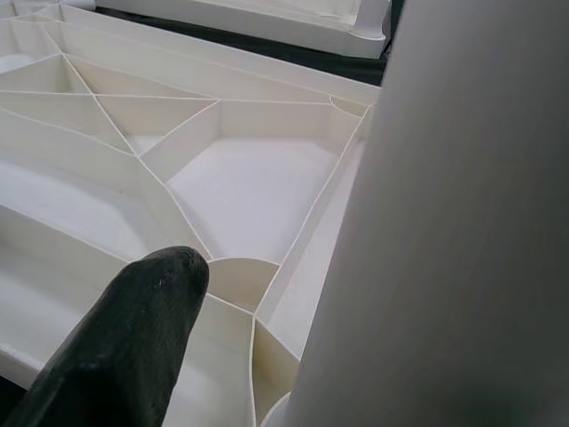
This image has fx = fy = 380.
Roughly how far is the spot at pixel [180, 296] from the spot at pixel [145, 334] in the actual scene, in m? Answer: 0.018m
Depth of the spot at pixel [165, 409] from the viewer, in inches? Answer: 3.0in
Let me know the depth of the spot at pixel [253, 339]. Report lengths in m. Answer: 0.121m
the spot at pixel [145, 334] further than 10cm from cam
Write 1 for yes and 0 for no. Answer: 0
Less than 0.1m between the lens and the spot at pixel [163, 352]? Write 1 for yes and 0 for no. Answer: 1
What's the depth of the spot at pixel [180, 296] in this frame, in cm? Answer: 8.4cm
